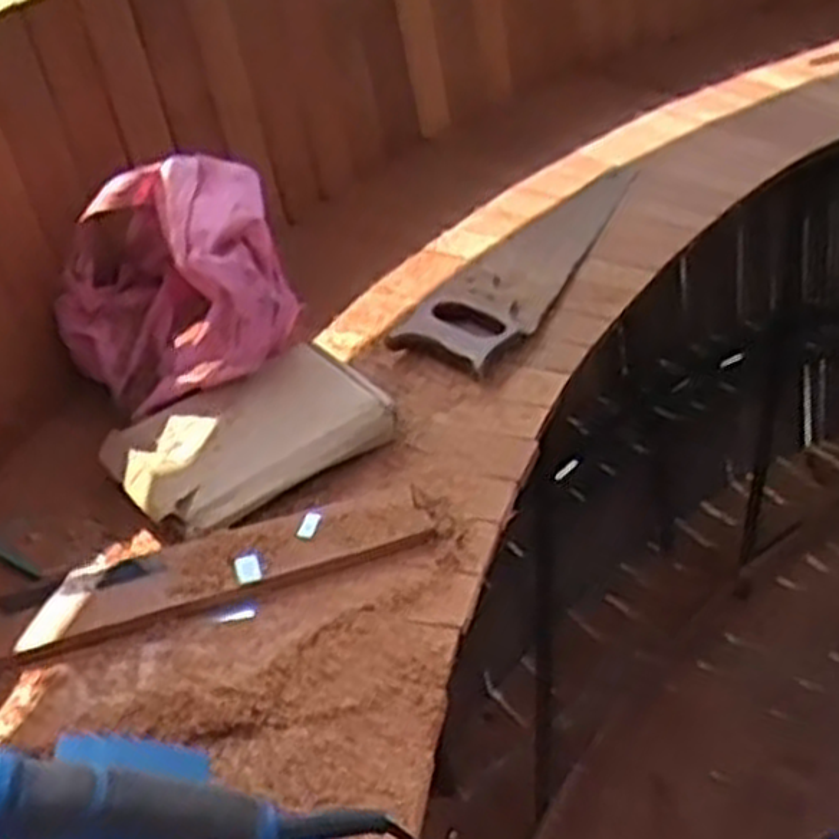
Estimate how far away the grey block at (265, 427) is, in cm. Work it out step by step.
Edges: (132, 503), (377, 387)
Physical span ≈ 22.0 cm
Span in the image = √((377 - 132)² + (503 - 387)²) = 271 px
Focal length ≈ 1150 px
Depth = focal length · physical span / span in the image = 1150 · 22.0 / 271 = 93.4 cm
